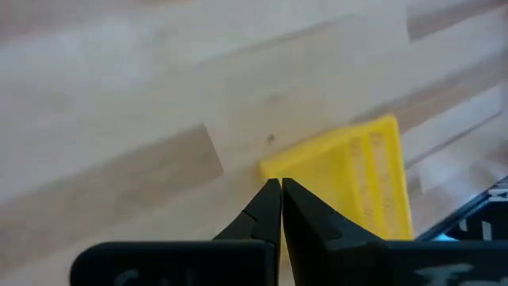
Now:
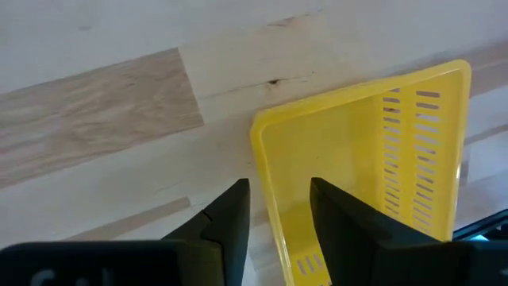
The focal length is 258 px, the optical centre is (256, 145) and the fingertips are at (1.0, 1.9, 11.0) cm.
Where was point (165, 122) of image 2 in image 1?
[198, 175]
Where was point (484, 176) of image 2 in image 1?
[433, 186]
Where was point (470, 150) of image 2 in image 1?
[418, 168]
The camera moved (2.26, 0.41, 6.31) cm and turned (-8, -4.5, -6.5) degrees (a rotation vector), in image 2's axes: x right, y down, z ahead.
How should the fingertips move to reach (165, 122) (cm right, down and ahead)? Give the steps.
In image 1: (198, 175)
Lens distortion: small
Without the rotation = (198, 175) rotated by (8, 4.5, 6.5) degrees = (218, 133)
Parallax in x = 218 - 165 = 53 px
Pixels from centre = 218 - 256 = -38 px
Depth = (focal length × move right - pixels from centre × move ahead) / parallax = (258 × 2.26 - (-38) × 6.31) / 53 = (583.08 - (-239.78)) / 53 = 822.86 / 53 = 15.5 cm
Right of the camera = (x - centre x) × depth / focal length = (165 - 256) × 15.5 / 258 = -5.5 cm
Down from the camera = (y - centre y) × depth / focal length = (122 - 145) × 15.5 / 258 = -1.4 cm
Offset = (right, down, depth) - fingertips = (-5.5, -1.4, 15.5) - (1.0, 1.9, 11.0) = (-6.5, -3.3, 4.5) cm
Between the fingers? no
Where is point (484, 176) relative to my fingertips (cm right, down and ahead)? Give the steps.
In image 1: (433, 186)
Lens distortion: small
Without the rotation = (433, 186) rotated by (8, 4.5, 6.5) degrees = (457, 173)
Parallax in x = 457 - 484 = -27 px
Pixels from centre = 457 - 256 = 201 px
Depth = (focal length × move right - pixels from centre × move ahead) / parallax = (258 × 2.26 - 201 × 6.31) / (-27) = (583.08 - 1268.31) / (-27) = -685.23 / (-27) = 25.4 cm
Right of the camera ≈ 22.8 cm
Down from the camera ≈ 3.1 cm
Offset = (right, down, depth) - fingertips = (22.8, 3.1, 25.4) - (1.0, 1.9, 11.0) = (21.8, 1.2, 14.4) cm
Between the fingers? no
